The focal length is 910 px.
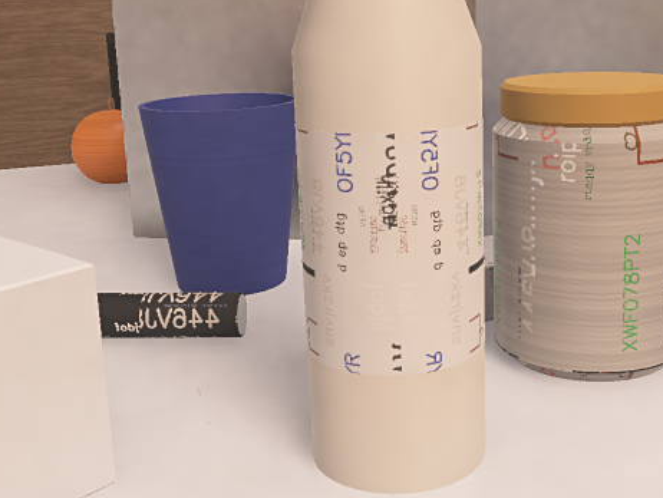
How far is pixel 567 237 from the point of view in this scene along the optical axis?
1.127 ft

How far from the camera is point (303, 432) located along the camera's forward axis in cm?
33.6

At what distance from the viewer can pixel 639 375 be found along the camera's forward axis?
36.0 centimetres

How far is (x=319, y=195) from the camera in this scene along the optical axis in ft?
0.907

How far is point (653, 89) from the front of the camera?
0.330m

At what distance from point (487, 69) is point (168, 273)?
0.222 metres

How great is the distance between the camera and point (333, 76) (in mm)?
261

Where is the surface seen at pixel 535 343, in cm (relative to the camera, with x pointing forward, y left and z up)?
(36.4, -8.2, -3.8)

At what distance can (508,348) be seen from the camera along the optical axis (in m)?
0.378

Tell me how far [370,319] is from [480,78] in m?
0.081

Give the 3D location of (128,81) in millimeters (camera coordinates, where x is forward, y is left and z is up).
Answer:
(591, 131, 109)

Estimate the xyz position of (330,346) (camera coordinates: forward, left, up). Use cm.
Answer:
(28.8, 0.0, -3.0)

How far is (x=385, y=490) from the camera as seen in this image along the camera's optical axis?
0.958 feet

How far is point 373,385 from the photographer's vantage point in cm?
28.3
